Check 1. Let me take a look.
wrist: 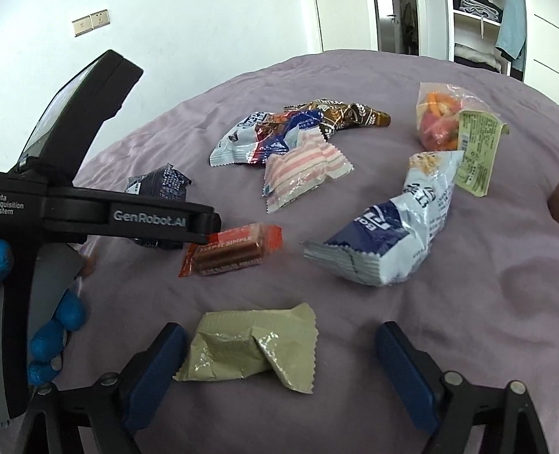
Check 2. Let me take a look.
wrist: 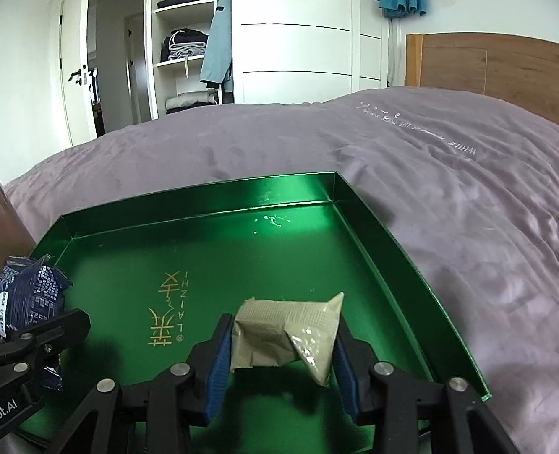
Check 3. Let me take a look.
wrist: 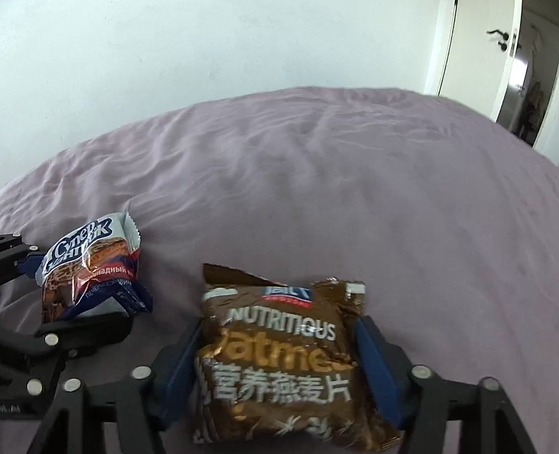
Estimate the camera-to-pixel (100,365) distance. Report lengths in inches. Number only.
3
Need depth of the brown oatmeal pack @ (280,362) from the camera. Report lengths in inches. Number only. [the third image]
3
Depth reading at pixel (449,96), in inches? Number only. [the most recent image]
47
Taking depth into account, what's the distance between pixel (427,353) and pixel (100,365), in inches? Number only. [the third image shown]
6
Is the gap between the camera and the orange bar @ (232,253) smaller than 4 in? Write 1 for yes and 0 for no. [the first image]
0
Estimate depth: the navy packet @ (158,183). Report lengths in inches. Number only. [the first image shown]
7
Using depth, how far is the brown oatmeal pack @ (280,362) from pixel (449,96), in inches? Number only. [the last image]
69
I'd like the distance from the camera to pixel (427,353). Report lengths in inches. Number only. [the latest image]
4
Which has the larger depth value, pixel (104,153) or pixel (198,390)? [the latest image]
pixel (104,153)
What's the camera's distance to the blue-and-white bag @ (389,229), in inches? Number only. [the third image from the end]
4
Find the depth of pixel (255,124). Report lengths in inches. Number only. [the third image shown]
10
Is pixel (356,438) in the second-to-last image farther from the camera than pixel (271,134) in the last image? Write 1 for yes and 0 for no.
0
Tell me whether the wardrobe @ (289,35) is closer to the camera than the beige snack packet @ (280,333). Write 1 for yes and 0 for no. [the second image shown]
0
